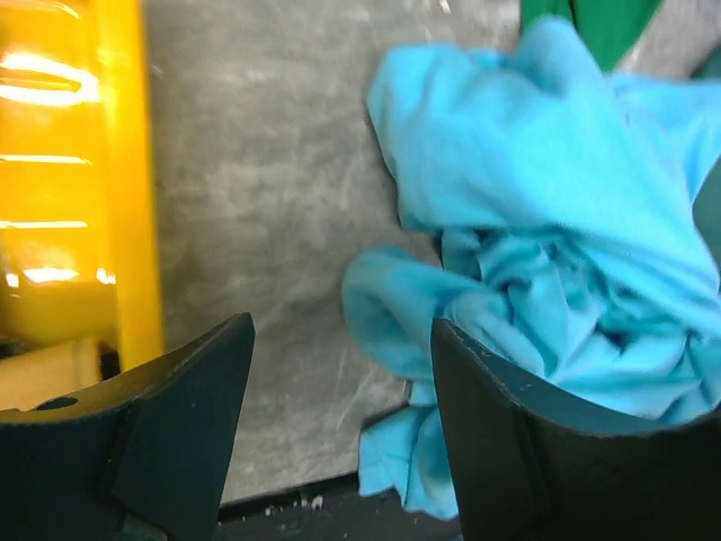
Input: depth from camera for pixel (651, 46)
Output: Approx. 11.4 inches
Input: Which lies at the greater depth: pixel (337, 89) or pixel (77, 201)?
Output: Pixel (337, 89)
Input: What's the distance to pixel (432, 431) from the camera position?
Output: Approx. 9.1 inches
